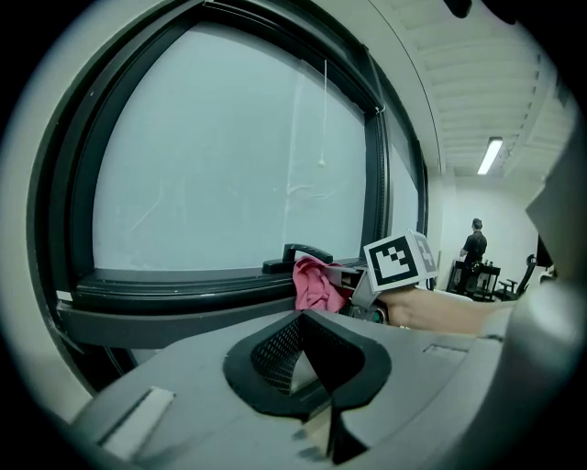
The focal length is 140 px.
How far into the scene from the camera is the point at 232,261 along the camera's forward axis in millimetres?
267

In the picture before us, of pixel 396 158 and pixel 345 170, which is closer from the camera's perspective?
pixel 345 170

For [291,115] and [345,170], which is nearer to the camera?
[291,115]

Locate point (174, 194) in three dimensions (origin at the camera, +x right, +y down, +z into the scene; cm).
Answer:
(-21.2, -7.2, 19.2)

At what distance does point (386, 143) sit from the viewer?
1.629 feet

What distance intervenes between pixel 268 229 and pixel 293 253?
78mm

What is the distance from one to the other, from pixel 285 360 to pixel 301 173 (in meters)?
0.370

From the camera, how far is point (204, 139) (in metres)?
0.206

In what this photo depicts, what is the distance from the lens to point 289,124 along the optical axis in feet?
1.025

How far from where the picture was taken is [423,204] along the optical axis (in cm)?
156.8

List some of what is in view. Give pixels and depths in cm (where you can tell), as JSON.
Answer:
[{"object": "rail", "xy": [183, 289], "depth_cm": 16.6}, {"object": "cloth", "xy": [315, 284], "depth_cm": 27.4}, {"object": "person", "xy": [475, 247]}]

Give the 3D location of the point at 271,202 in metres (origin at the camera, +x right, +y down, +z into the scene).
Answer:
(-0.056, -0.074, 0.306)

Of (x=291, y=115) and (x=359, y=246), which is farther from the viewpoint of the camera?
(x=359, y=246)

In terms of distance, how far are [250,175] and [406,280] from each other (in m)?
0.319

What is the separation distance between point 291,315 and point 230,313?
0.161 meters

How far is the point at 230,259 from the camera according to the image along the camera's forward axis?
264mm

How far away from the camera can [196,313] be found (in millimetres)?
169

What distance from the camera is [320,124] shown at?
37.7 centimetres
